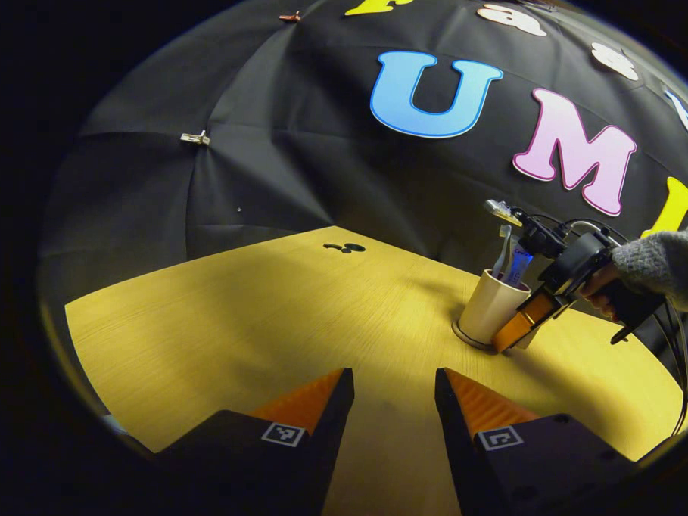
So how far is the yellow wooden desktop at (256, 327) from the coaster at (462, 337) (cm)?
27.9 cm.
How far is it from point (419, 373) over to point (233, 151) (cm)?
74.2 cm.
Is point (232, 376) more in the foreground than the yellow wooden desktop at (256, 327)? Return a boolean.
True
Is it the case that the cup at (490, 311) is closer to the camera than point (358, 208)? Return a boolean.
True
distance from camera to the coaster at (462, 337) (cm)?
30.4 cm.
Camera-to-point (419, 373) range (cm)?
22.9 cm.
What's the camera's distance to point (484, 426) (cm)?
6.5 cm.
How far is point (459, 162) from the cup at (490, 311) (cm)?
42.6 cm.
